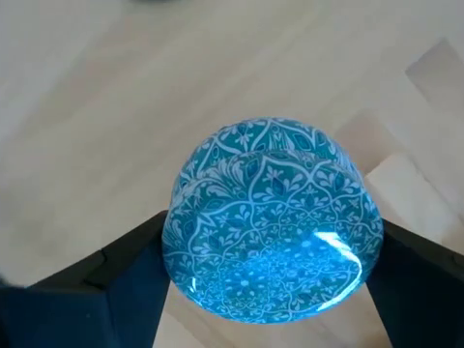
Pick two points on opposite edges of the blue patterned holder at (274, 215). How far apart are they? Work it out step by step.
True size ≈ 6.3 cm
Opposite edges: (250, 323), (300, 123)
Apparent size = sqrt((300 - 250)^2 + (323 - 123)^2) = 206 px
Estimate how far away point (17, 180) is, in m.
0.173
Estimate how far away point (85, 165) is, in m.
0.171
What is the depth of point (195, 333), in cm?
35.9
